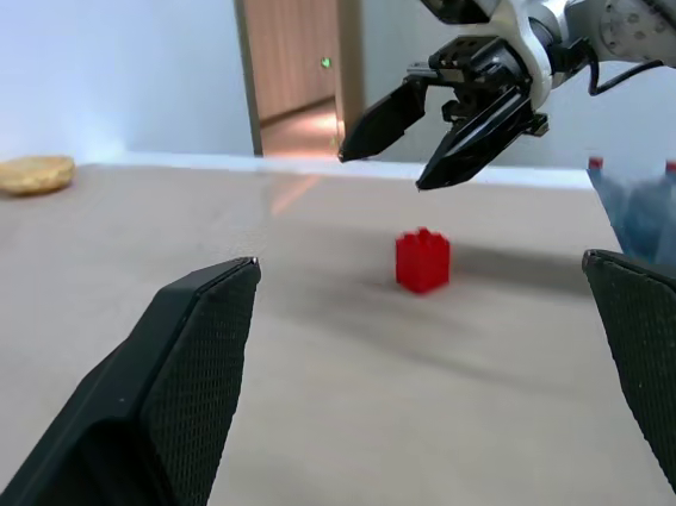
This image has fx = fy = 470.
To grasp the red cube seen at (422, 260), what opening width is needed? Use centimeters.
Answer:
Roughly 4.2 cm.
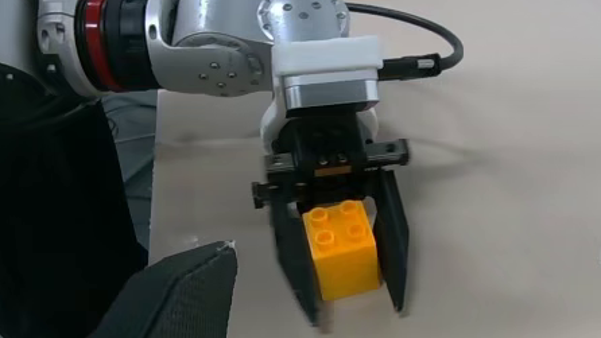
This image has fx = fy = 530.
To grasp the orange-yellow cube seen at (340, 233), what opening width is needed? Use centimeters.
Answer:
Roughly 2.9 cm.
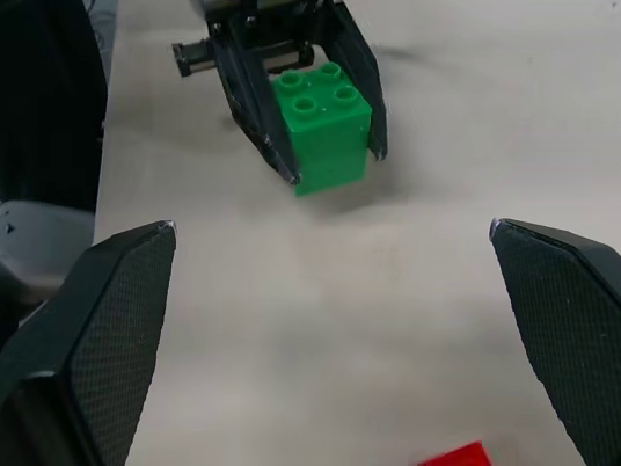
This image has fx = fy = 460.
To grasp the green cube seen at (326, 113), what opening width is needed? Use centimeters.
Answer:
Roughly 3.3 cm.
